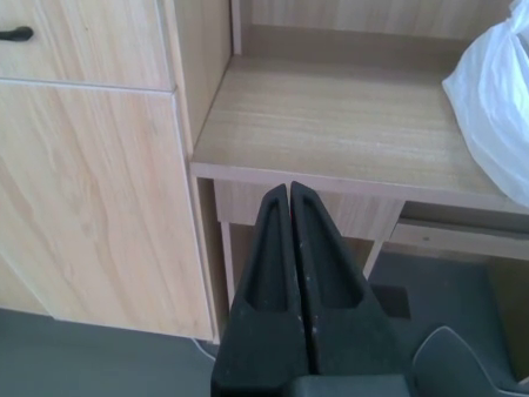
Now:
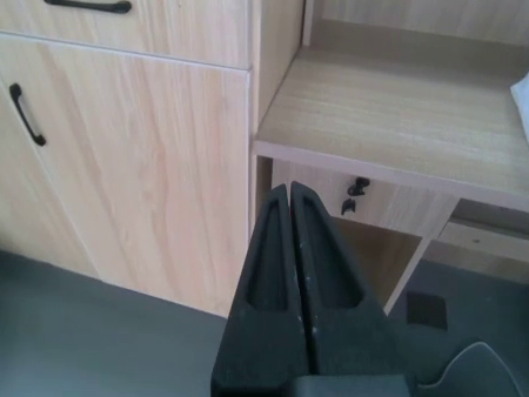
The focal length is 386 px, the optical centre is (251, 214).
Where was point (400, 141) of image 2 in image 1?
[340, 148]
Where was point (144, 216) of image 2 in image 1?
[86, 249]
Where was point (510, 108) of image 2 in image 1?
[444, 103]
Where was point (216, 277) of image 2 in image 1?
[174, 301]
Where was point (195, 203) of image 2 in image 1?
[139, 231]
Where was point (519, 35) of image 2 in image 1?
[444, 29]
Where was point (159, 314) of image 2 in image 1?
[119, 344]
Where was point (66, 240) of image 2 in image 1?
[6, 281]
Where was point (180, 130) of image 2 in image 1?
[110, 159]
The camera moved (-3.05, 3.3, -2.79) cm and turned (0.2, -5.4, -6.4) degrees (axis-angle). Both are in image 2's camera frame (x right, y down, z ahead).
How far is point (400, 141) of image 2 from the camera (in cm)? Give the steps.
Match in image 1: (340, 148)
Lens distortion: small
Without the rotation = (340, 148) rotated by (-0.2, 5.4, 6.4) degrees = (386, 160)
Disparity in y = 160 - 141 = 19 px
Pixels from centre = 160 - 214 = -54 px
Depth = (focal length × move down - pixels from centre × move ahead) / disparity = (386 × 3.3 - (-54) × (-2.79)) / 19 = (1273.8 - 150.66) / 19 = 1123.14 / 19 = 59.1 cm
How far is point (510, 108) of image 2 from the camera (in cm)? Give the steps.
Match in image 1: (444, 103)
Lens distortion: small
Without the rotation = (444, 103) rotated by (-0.2, 5.4, 6.4) degrees = (504, 124)
Disparity in y = 124 - 108 = 16 px
Pixels from centre = 124 - 214 = -90 px
Depth = (focal length × move down - pixels from centre × move ahead) / disparity = (386 × 3.3 - (-90) × (-2.79)) / 16 = (1273.8 - 251.1) / 16 = 1022.7 / 16 = 63.9 cm
